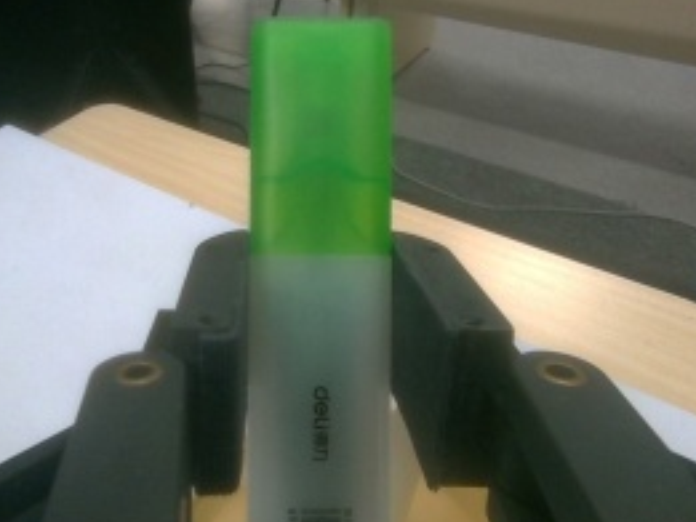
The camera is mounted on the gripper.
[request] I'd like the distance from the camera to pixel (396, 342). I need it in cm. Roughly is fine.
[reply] Around 9 cm
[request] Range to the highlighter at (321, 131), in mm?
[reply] Around 78 mm
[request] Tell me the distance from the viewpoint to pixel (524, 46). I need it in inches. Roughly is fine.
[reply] Around 87 in
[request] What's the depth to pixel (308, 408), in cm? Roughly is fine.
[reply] Around 8 cm
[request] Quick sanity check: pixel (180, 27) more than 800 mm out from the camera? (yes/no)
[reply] Yes
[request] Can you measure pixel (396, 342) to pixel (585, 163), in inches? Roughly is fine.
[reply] Around 68 in
